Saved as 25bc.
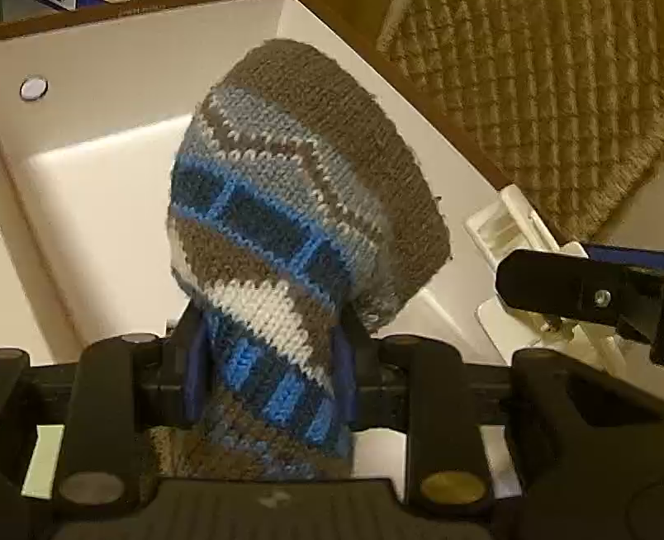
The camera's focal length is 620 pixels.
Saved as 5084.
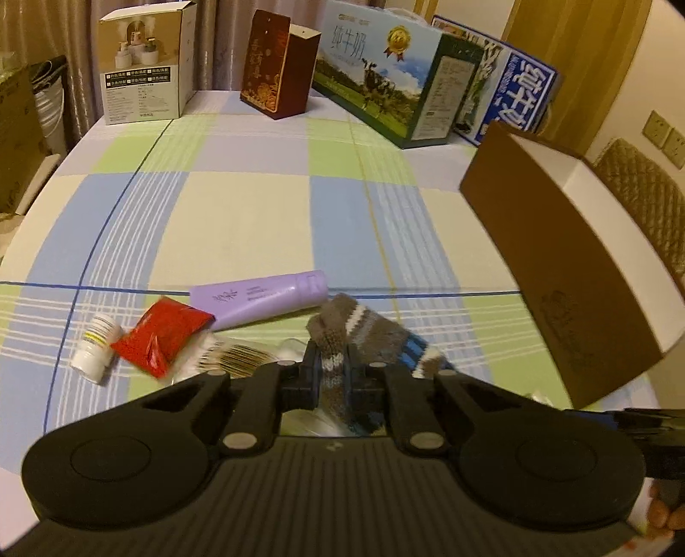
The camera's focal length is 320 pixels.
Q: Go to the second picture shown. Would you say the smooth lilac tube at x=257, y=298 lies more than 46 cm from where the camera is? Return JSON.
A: {"value": false}
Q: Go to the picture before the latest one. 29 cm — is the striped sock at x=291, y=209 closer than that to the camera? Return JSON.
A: {"value": true}
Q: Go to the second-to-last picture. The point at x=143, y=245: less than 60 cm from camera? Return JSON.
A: {"value": true}
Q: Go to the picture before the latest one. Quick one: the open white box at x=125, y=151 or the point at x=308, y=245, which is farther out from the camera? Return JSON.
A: {"value": "open white box at x=125, y=151"}
